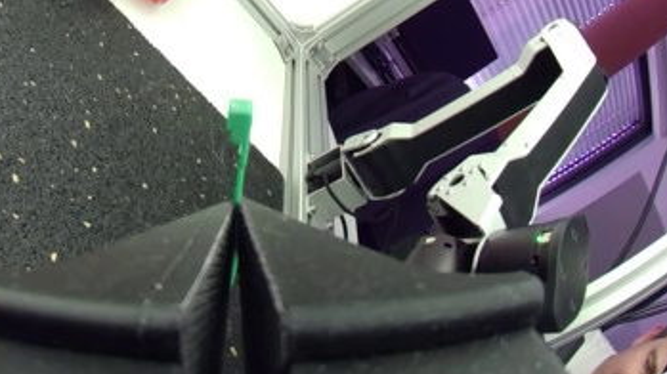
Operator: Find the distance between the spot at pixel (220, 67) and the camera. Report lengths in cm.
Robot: Maybe 56.8 cm.
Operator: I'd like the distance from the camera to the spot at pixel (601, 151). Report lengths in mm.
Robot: 3129 mm, roughly.
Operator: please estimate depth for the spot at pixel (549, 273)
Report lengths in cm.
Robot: The camera is 25.1 cm from the spot at pixel (549, 273).
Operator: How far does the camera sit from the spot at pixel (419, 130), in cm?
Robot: 49.9 cm.
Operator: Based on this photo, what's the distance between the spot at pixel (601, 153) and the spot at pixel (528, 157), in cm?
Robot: Roughly 350.6 cm.
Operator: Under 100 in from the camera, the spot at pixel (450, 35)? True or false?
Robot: True.
